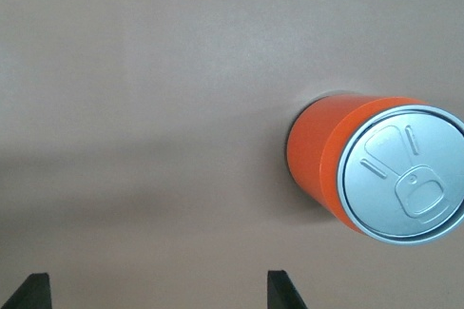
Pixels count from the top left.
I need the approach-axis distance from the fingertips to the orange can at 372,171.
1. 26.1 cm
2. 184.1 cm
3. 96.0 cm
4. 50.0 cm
1. 26.1 cm

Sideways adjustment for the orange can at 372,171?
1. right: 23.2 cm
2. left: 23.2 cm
1. right: 23.2 cm

